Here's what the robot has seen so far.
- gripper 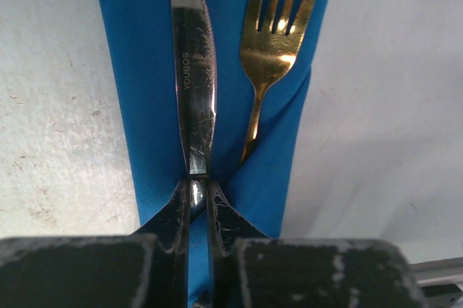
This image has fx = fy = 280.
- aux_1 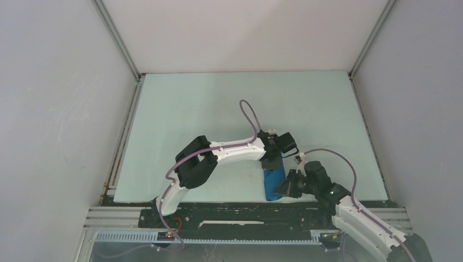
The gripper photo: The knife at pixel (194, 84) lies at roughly 11.3 cm from the camera.
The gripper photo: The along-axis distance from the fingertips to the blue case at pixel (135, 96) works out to 1.9 cm.
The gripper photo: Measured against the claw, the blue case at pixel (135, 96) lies left.
